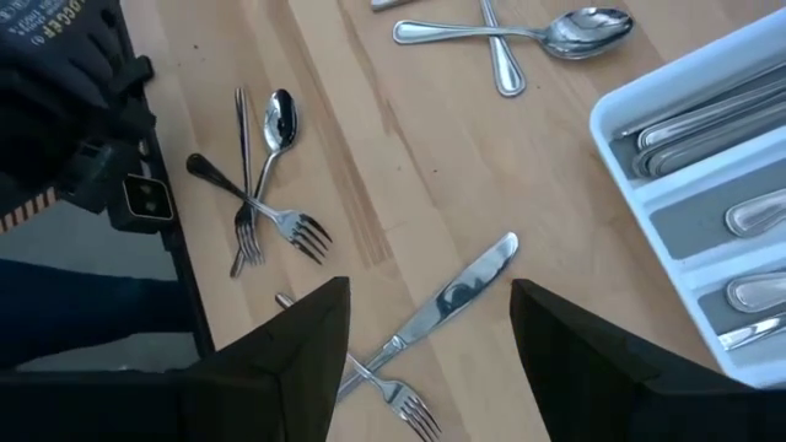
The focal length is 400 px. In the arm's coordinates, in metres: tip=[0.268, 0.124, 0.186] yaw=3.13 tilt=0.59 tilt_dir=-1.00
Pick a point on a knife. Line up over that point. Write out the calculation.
Knife: pixel (448, 301)
Where the gripper would land: (502, 279)
Offset right in the image ≈ -0.038 m
Offset up in the image ≈ -0.016 m
Image right, in the arm's axes = (cos(yaw), sin(yaw)) = (cos(3.13), sin(3.13)) = (-1.000, 0.012)
Image up, in the arm's axes = (-sin(yaw), cos(yaw)) = (-0.012, -1.000)
Move = offset right × image right + offset up × image up = -0.038 × (-1.000, 0.012) + (-0.016) × (-0.012, -1.000) = (0.038, 0.016) m
New position = tip + move = (0.268, 0.124) + (0.038, 0.016) = (0.306, 0.140) m
Length of the move = √(0.038² + 0.016²) = 0.041 m
Lined up to begin with (within 0.02 m)? 0.041 ≥ 0.02, so no
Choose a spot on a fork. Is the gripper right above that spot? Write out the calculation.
Fork: pixel (393, 399)
Where the gripper would land: (502, 279)
Offset right in the image ≈ -0.080 m
Offset up in the image ≈ -0.090 m
Image right, in the arm's axes = (cos(yaw), sin(yaw)) = (cos(3.13), sin(3.13)) = (-1.000, 0.012)
Image up, in the arm's axes = (-sin(yaw), cos(yaw)) = (-0.012, -1.000)
Move = offset right × image right + offset up × image up = -0.080 × (-1.000, 0.012) + (-0.090) × (-0.012, -1.000) = (0.081, 0.089) m
New position = tip + move = (0.268, 0.124) + (0.081, 0.089) = (0.349, 0.213) m
Length of the move = √(0.081² + 0.089²) = 0.120 m
Lined up (within 0.02 m)? 0.120 ≥ 0.02, so no
